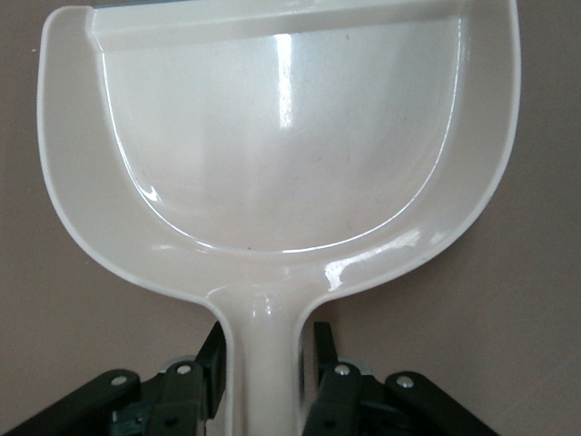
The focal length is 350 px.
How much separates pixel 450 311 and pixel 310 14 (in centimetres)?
18.0

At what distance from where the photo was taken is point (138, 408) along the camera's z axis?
10.6cm

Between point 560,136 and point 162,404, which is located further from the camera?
point 560,136

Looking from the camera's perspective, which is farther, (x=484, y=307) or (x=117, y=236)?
(x=484, y=307)

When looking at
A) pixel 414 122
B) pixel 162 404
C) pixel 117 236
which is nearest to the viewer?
pixel 162 404

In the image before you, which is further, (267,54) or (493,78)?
(267,54)

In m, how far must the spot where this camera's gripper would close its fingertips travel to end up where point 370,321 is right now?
0.064

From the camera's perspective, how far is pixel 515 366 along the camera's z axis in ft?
0.624

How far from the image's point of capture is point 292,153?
0.644ft

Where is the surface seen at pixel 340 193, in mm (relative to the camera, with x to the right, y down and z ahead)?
(26, -15, 194)

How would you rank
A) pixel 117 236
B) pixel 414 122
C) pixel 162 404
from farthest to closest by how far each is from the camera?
pixel 414 122
pixel 117 236
pixel 162 404

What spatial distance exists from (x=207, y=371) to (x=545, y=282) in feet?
0.589

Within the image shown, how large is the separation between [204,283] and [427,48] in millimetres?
169

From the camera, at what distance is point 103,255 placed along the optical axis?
151 mm

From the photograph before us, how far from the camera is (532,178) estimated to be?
0.188m

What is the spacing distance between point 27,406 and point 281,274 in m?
0.190

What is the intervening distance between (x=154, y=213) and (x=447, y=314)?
0.173 m

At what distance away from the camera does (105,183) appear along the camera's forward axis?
18.7cm

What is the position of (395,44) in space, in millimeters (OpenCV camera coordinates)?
(56, -97, 191)

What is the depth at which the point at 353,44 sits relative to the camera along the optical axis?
0.192m

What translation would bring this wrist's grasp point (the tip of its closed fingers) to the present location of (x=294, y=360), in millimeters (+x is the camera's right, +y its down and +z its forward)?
(11, -6, -20)

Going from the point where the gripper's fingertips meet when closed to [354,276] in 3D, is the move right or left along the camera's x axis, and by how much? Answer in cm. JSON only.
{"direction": "right", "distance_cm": 3.8}

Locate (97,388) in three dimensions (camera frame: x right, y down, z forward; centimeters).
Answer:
(-5.9, 5.0, 10.5)

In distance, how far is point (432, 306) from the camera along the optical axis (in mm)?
194

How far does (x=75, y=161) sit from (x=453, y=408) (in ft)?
0.636

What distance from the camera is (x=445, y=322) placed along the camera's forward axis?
19.4cm

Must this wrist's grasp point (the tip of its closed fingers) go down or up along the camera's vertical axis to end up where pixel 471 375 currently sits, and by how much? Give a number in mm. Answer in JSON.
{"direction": "down", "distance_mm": 22}
